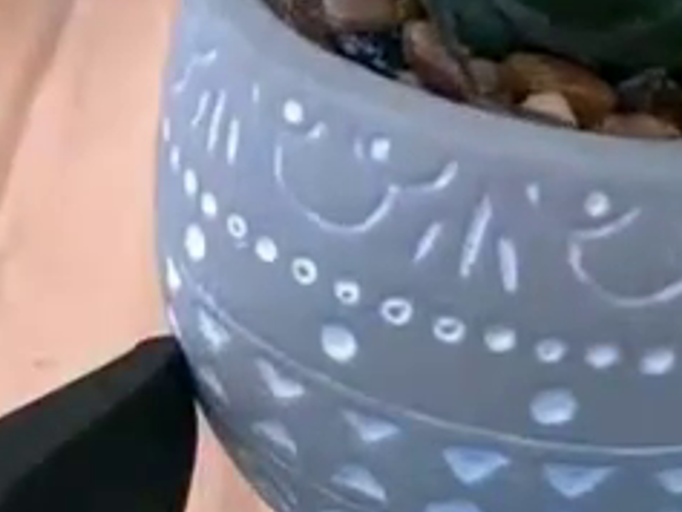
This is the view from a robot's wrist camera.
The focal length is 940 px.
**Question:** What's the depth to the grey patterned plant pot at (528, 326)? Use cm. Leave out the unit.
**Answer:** 7.9

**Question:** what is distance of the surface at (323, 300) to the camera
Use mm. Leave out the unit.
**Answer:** 85

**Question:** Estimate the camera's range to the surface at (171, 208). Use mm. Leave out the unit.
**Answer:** 98

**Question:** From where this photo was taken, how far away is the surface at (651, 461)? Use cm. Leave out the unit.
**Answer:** 8.4

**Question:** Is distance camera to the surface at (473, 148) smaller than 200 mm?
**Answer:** yes

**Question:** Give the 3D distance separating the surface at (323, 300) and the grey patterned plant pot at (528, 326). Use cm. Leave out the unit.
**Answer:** 1.9

